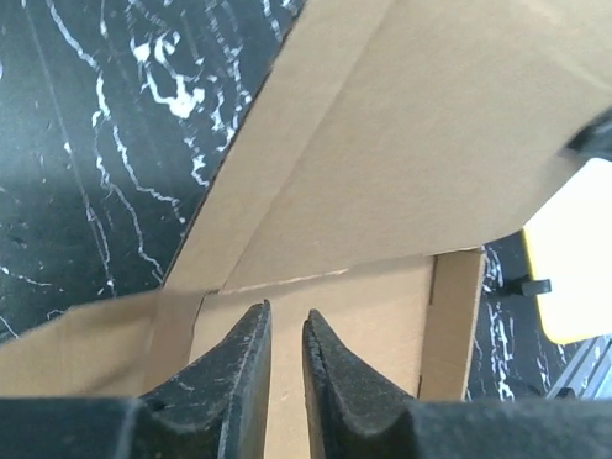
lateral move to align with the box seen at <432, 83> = Right: 3.7 centimetres.
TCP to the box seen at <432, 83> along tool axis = 2.8 centimetres.
